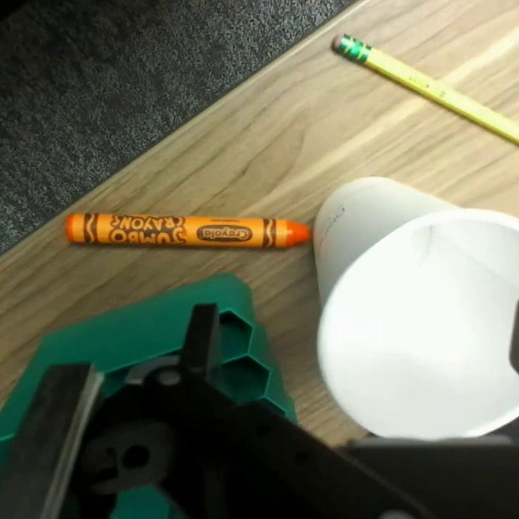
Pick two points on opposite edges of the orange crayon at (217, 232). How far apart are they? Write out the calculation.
Physical size ≈ 12.1 cm
Edge pixels: (65, 228), (310, 235)
Size in the image = sqrt((310 - 65)^2 + (235 - 228)^2) = 245 px
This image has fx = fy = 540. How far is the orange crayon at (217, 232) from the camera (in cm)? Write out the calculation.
Depth = focal length * physical size / size in the image = 540 * 12.1 / 245 = 26.7 cm
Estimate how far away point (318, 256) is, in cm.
25.1
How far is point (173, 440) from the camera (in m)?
0.112
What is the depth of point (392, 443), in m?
0.098
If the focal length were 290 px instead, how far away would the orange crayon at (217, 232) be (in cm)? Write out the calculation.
Depth = focal length * physical size / size in the image = 290 * 12.1 / 245 = 14.3 cm
